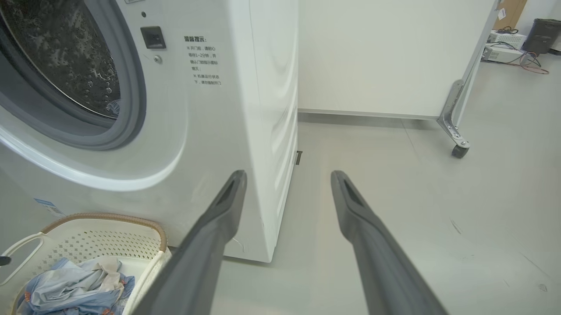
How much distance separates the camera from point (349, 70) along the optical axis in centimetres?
84.9

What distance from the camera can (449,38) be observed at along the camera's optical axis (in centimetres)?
71.7

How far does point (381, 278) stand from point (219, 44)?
8.93 inches

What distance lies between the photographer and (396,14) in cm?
70.1

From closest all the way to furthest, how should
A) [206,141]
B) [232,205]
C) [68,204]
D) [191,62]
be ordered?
[232,205], [191,62], [206,141], [68,204]

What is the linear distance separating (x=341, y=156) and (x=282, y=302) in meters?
0.585

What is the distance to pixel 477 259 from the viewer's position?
19.61 inches

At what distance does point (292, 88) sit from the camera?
607 millimetres

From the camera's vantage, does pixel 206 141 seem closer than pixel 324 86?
Yes

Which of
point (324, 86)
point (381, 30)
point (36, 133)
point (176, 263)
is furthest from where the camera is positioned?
point (324, 86)

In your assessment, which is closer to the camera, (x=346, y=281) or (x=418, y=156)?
(x=346, y=281)

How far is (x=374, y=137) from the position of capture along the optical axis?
0.959 m

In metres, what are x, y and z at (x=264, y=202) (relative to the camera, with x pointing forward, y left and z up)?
(0.381, 0.024, -0.050)

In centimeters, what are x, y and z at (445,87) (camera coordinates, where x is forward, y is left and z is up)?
(82.4, -67.0, 34.7)

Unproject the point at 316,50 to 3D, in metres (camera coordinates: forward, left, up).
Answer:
(0.824, -0.150, 0.485)

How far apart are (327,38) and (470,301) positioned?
2.924 feet

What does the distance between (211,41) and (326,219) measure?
535 millimetres

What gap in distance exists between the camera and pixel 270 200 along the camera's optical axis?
428 mm

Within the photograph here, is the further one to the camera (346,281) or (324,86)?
(324,86)

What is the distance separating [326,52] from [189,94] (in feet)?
2.475

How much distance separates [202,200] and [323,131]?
0.786 m

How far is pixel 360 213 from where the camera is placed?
8.6 cm

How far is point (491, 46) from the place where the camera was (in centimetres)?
213.3
